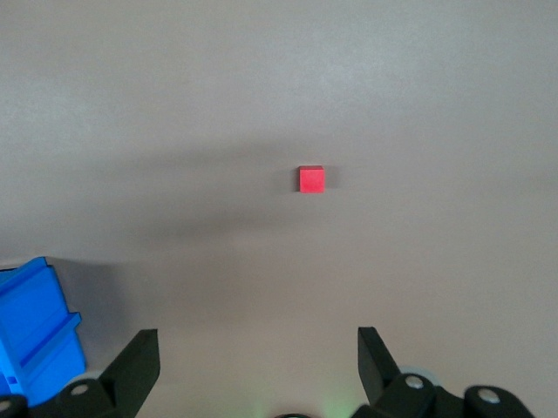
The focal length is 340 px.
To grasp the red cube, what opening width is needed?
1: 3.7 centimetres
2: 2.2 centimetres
1
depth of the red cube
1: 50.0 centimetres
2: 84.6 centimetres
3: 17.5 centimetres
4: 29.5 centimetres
1
